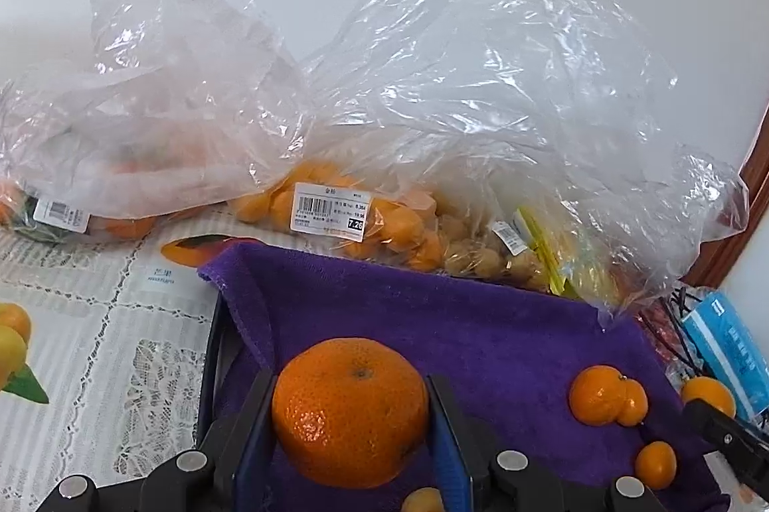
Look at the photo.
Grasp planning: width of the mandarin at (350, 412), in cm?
Something like 4.0 cm.
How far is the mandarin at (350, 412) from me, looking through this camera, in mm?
Roughly 93 mm.
